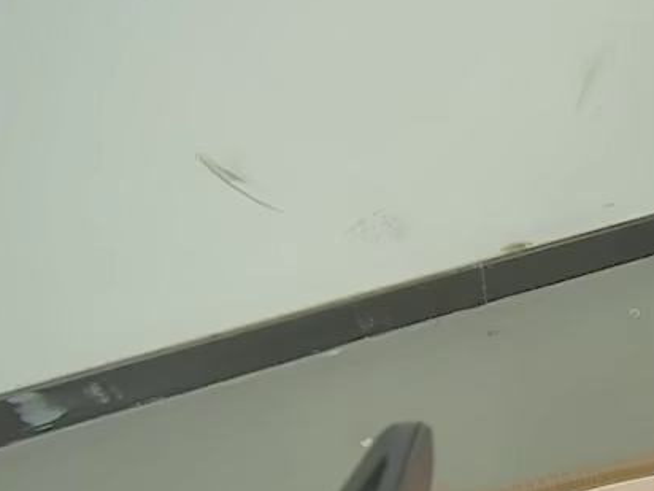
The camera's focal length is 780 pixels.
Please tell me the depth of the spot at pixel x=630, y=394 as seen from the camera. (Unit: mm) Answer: Around 573 mm.
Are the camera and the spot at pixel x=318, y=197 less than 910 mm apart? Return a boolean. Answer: True
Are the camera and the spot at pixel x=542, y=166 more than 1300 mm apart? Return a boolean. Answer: False
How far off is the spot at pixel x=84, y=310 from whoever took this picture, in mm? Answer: Around 642 mm.
